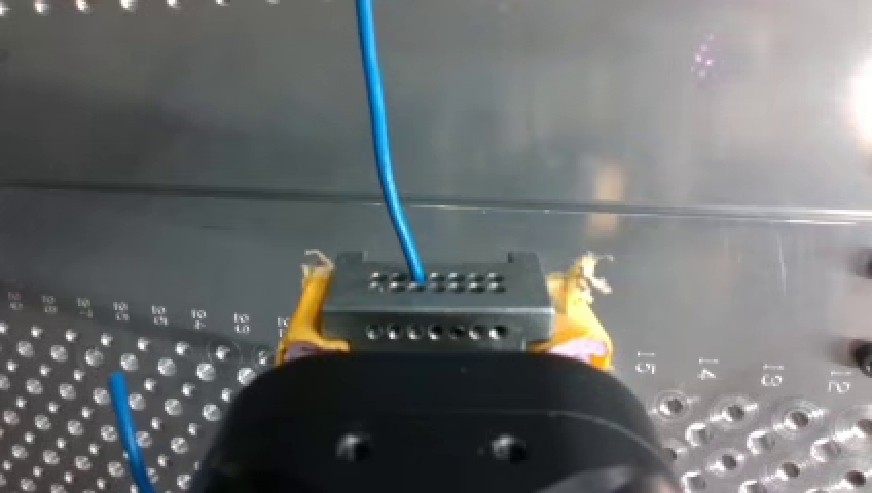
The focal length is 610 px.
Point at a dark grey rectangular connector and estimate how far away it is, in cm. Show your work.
Location: (480, 307)
Opposite edges: (325, 301), (550, 301)
Size in pixels = 550 - 325 = 225 px
Physical size ≈ 4.3 cm
Depth = focal length × physical size / size in pixels = 610 × 4.3 / 225 = 11.7 cm
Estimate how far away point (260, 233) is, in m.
0.24
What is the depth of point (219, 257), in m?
0.25
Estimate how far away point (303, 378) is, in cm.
8.4
